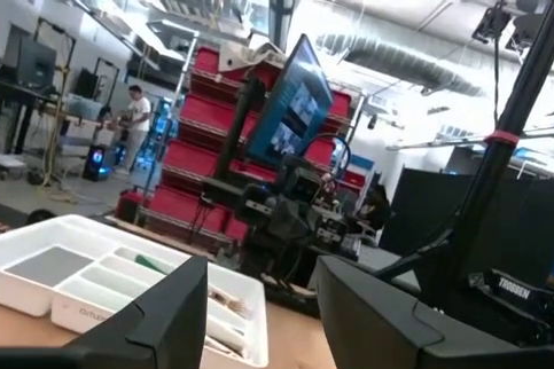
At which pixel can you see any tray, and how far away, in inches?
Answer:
x=9, y=281, 16.5 inches
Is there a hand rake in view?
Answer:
no
